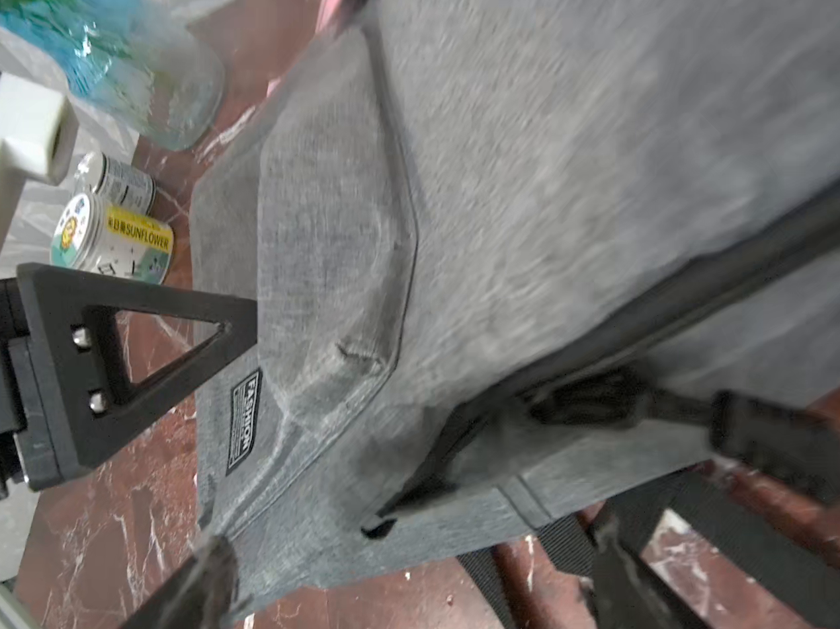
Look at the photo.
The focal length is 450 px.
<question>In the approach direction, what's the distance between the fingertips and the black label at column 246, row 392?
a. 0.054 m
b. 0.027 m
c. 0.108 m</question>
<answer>c</answer>
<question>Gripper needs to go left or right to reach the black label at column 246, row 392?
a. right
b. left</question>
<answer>b</answer>
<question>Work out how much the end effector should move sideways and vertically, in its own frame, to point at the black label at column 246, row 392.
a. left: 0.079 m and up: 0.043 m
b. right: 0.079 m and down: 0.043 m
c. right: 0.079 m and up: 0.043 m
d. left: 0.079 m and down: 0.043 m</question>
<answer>d</answer>
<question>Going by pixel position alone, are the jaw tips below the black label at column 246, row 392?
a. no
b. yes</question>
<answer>b</answer>
